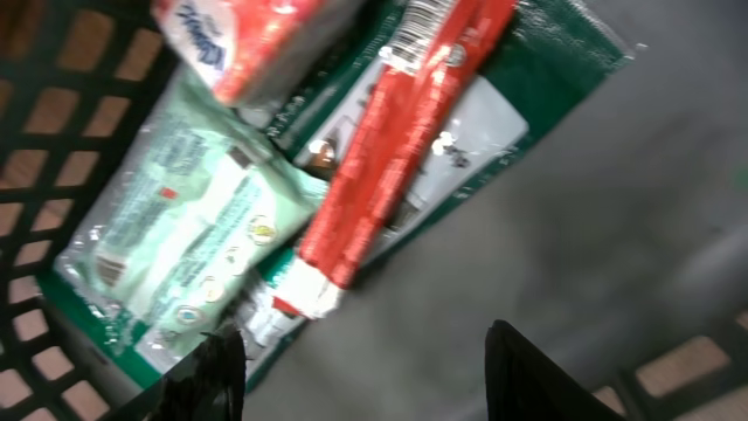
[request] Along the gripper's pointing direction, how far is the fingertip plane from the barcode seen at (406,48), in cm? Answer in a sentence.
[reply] Along the gripper's pointing direction, the barcode seen at (406,48) lies ahead of the fingertips by 8 centimeters.
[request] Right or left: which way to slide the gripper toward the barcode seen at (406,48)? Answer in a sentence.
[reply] The lateral correction needed for the barcode seen at (406,48) is to the right.
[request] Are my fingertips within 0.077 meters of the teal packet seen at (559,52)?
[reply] No.
